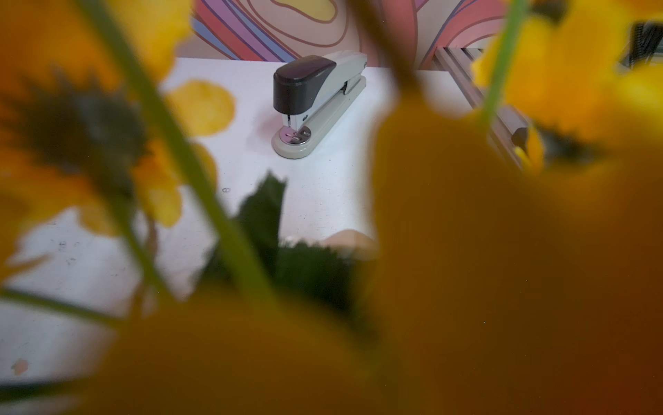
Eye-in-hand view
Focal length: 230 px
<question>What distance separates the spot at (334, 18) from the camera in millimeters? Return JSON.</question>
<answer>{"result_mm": 333}</answer>
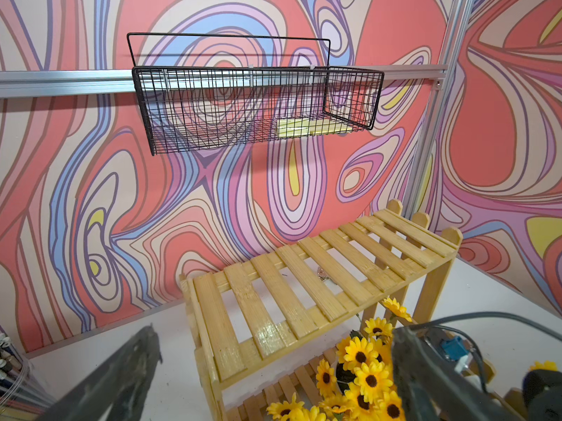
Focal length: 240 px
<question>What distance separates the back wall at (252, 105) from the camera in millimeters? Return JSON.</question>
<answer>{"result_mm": 501}</answer>
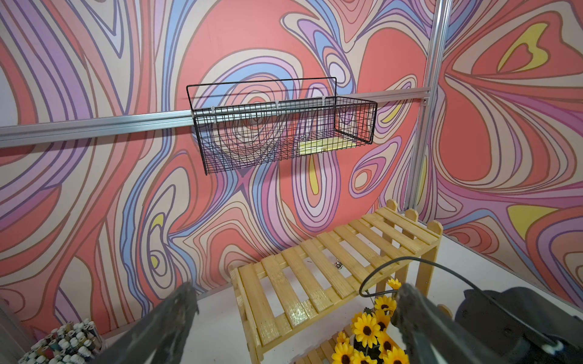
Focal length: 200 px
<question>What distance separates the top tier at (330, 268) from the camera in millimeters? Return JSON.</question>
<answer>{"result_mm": 260}</answer>
